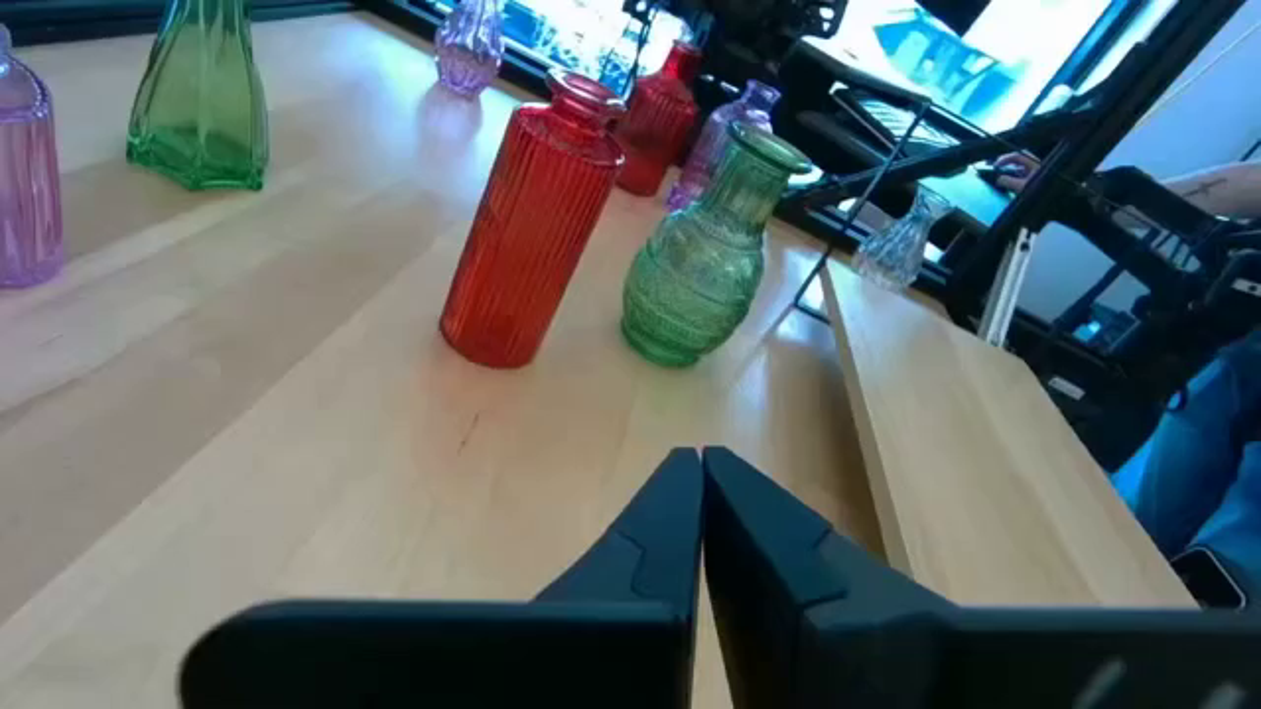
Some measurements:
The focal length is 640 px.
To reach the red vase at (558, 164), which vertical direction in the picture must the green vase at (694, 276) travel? Up
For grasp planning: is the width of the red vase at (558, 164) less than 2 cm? No
